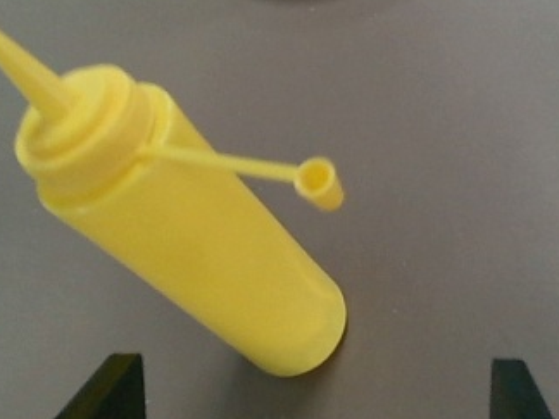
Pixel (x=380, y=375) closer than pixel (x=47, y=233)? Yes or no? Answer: Yes.
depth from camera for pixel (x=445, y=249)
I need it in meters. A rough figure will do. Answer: Roughly 0.29 meters.
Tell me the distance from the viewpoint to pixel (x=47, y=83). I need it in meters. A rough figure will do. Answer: Roughly 0.17 meters.
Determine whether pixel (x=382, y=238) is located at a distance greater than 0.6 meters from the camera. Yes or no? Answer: No.
